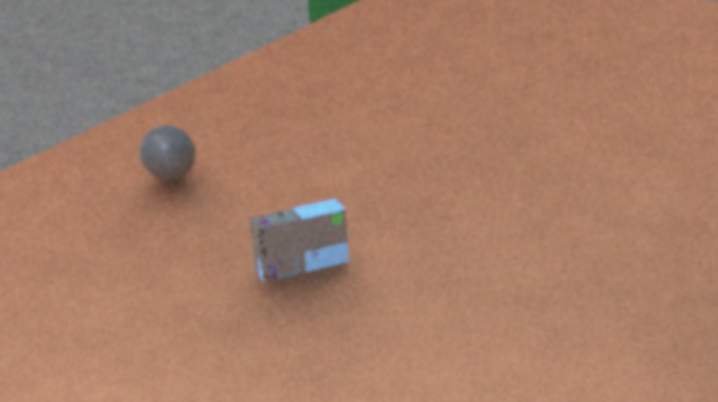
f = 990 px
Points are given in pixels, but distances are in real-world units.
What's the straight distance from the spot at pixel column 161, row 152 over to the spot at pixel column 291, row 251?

0.18 m.

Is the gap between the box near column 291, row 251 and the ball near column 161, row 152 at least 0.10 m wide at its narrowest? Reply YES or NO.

YES.

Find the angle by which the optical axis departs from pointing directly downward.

65°.

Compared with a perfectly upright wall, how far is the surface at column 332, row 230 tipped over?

0°.

